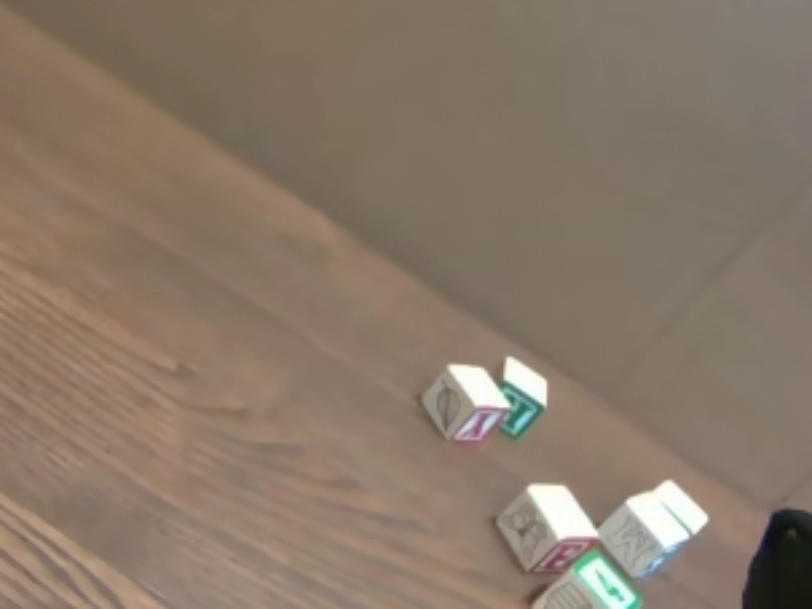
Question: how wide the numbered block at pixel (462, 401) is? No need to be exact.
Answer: Around 4 centimetres across.

